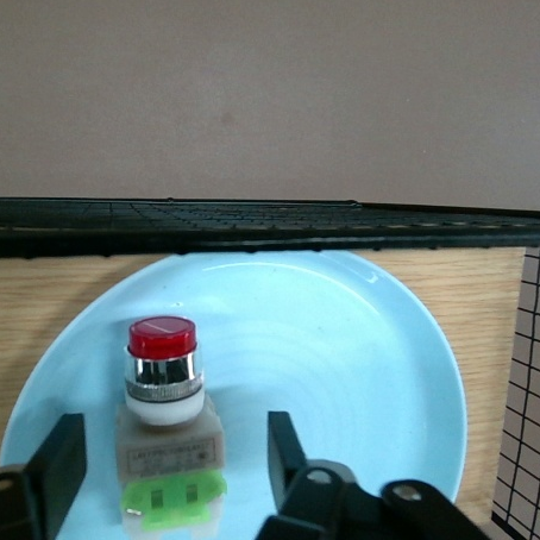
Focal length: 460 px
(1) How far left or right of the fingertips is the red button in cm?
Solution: 0.6 to the left
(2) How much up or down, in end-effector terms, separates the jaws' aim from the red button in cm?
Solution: 3.6 up
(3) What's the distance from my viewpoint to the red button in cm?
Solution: 16.0
